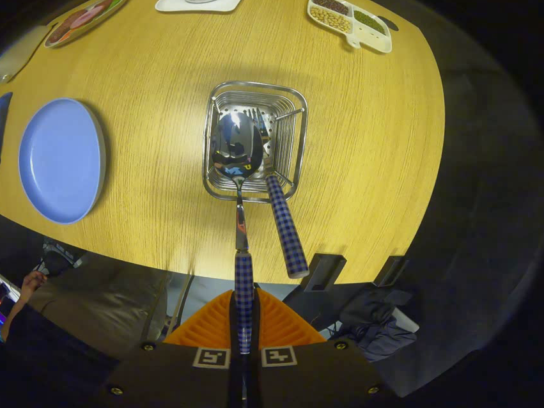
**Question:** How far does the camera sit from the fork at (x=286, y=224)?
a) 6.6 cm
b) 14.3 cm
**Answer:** b

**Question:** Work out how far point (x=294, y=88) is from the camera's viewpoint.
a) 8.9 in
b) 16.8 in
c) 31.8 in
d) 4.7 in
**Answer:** a

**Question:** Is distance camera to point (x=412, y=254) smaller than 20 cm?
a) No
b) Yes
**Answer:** a

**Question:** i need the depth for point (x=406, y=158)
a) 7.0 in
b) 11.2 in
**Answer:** b

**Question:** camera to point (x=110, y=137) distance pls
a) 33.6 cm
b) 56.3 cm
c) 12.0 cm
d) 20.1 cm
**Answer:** d

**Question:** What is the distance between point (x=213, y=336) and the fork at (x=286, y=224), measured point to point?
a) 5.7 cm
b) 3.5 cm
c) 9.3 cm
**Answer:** c

